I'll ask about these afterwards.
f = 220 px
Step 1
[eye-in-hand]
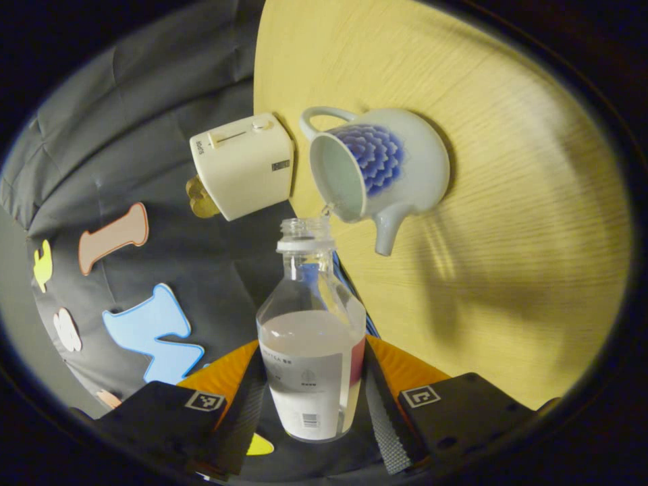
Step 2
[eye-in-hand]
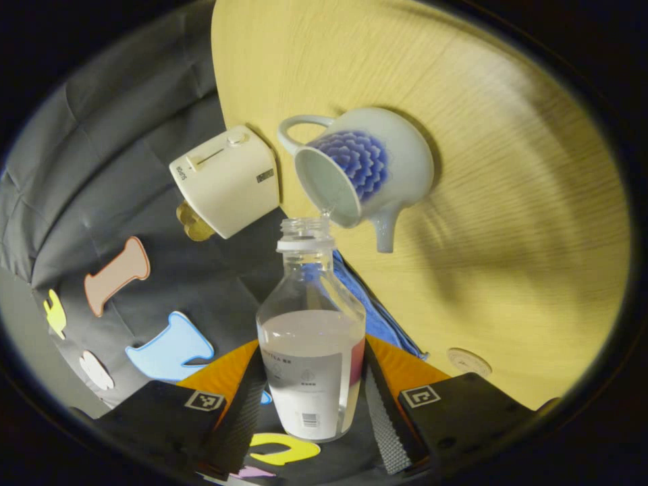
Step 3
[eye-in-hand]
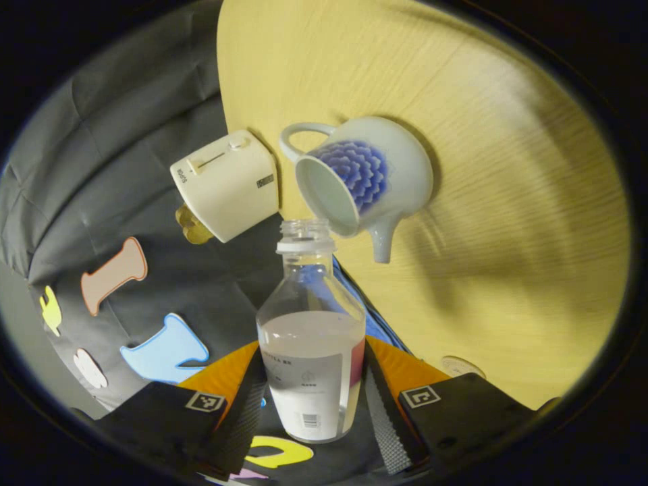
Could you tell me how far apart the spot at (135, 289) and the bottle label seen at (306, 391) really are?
61cm
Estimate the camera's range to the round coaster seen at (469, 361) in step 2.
22cm
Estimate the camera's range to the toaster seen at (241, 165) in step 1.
30cm
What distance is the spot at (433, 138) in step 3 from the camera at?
11cm
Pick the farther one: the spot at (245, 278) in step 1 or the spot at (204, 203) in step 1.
the spot at (245, 278) in step 1
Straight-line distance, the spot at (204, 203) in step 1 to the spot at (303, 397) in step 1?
40cm
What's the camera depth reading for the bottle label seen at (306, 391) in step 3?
9cm
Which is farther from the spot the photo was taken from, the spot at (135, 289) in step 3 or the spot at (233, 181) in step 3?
the spot at (135, 289) in step 3
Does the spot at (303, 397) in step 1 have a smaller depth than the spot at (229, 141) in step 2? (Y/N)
Y
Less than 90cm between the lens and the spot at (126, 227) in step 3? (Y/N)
Y
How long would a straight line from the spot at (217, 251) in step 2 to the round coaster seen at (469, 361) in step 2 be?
60cm
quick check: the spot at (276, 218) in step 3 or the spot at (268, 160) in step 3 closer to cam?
the spot at (268, 160) in step 3
